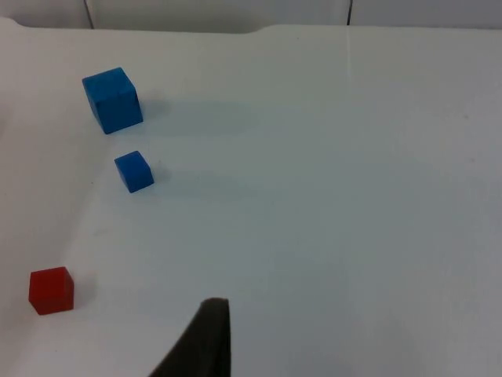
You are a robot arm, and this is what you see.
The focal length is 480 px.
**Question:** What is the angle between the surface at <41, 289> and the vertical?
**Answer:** 88 deg

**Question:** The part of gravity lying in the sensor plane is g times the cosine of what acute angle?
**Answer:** 48 deg

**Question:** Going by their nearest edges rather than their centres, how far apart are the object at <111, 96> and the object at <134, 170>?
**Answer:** 7.0 cm

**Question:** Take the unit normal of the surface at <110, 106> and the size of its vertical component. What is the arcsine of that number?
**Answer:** 6 deg

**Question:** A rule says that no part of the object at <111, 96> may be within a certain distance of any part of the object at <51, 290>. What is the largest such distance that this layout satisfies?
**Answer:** 20.0 cm

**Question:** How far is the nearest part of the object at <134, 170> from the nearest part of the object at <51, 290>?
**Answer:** 11.6 cm

